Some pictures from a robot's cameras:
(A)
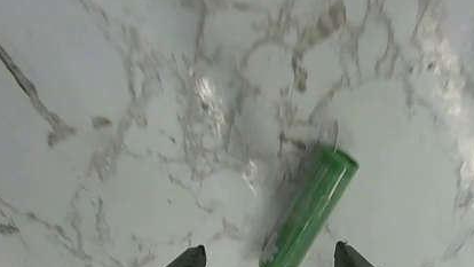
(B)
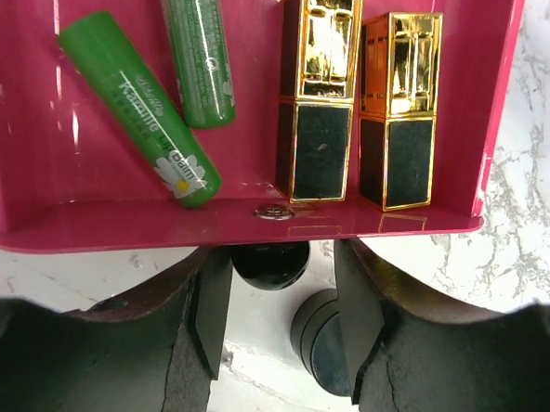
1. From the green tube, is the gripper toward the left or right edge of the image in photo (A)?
Left.
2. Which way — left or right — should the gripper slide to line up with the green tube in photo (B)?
Left.
